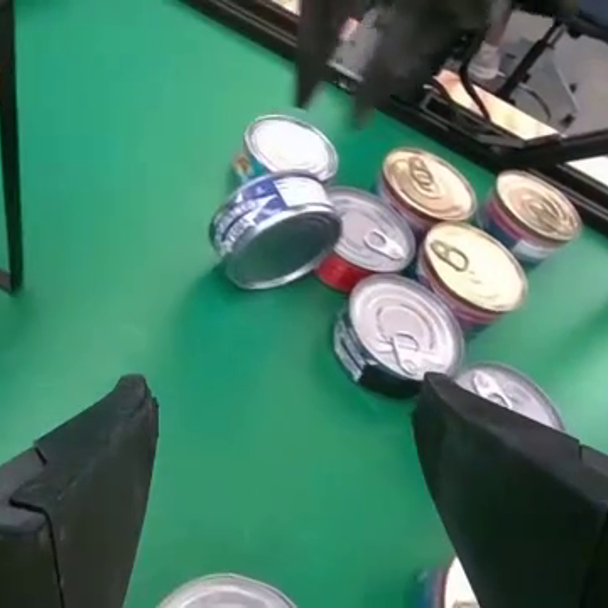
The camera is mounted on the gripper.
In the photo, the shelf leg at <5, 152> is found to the left of the gripper.
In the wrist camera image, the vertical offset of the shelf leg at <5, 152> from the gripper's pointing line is 38 millimeters up.
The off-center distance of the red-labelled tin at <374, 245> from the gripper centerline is 95 millimeters right.
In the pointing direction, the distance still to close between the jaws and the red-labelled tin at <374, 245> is 310 millimeters.
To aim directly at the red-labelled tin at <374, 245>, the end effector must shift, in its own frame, down.
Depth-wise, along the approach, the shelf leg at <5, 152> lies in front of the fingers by 160 millimeters.
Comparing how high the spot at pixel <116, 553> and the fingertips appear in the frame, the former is lower.
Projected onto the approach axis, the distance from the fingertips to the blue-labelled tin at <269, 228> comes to 239 millimeters.
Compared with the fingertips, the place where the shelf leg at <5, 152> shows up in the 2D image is higher.
